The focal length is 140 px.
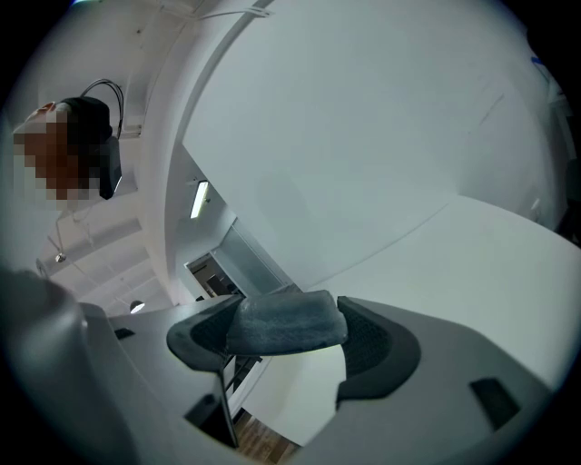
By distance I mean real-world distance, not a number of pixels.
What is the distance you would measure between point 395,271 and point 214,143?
105.8cm

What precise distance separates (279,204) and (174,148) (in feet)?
3.46

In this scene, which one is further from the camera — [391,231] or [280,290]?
[280,290]

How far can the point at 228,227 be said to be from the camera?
4360mm

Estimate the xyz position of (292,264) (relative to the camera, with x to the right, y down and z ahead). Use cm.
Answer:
(2.1, 18.9, 73.6)

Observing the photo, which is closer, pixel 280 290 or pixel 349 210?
pixel 349 210

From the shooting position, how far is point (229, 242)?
4.74m

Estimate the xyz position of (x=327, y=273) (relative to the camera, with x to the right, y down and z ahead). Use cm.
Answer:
(19.1, 21.7, 65.2)

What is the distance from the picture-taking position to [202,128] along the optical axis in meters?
0.68

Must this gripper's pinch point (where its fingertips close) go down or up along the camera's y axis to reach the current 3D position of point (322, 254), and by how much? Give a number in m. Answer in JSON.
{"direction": "down", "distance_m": 0.062}

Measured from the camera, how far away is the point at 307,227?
0.61 m

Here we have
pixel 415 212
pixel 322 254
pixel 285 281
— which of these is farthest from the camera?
pixel 285 281

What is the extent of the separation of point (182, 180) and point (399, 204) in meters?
1.72

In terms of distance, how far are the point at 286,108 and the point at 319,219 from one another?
0.49 metres

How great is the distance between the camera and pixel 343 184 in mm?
479

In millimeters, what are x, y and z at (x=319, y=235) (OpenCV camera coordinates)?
(135, 24, 602)

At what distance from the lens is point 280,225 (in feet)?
2.21

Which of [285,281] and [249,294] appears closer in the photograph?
[285,281]

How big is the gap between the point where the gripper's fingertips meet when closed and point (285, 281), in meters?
4.44

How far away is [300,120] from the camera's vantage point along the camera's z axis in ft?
1.48

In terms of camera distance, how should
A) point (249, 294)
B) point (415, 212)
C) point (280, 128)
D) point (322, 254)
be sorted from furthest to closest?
1. point (249, 294)
2. point (322, 254)
3. point (280, 128)
4. point (415, 212)

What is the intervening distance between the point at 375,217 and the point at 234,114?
82.5 centimetres

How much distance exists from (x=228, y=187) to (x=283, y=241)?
45.4 cm

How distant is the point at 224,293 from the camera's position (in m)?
1.56

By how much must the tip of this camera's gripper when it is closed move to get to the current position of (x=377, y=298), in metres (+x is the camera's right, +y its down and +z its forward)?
(0.253, 0.137, 0.213)

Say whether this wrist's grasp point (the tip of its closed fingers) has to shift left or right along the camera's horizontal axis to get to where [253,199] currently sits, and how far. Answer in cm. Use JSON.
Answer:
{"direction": "left", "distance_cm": 17.7}

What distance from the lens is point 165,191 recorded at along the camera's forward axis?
3.573ft
